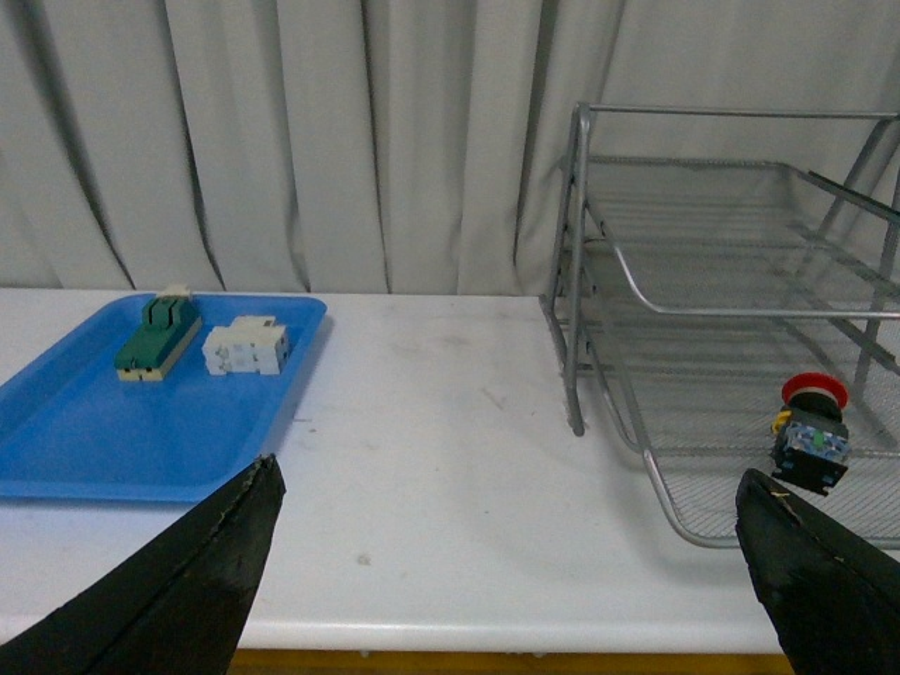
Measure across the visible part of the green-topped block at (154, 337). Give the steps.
Real size ≈ 5.3 cm
Opposite edges: (138, 327), (180, 355)
Apparent size = √((180 - 138)² + (355 - 327)²) = 50 px
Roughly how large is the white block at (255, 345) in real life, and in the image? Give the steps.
Real size ≈ 8.1 cm
Opposite edges: (204, 345), (288, 345)
Apparent size = 288 - 204 = 84 px
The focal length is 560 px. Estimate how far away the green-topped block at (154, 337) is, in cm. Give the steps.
Depth = focal length · real size / apparent size = 560 · 5.3 / 50 = 59.4 cm
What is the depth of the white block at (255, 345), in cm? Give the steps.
Depth = focal length · real size / apparent size = 560 · 8.1 / 84 = 54.0 cm
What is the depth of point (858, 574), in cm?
7.2
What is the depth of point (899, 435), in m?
0.498
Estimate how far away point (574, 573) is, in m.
0.383
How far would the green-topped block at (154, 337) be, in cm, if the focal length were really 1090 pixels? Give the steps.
Depth = focal length · real size / apparent size = 1090 · 5.3 / 50 = 115.5 cm
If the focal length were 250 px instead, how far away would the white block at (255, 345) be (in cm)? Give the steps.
Depth = focal length · real size / apparent size = 250 · 8.1 / 84 = 24.1 cm
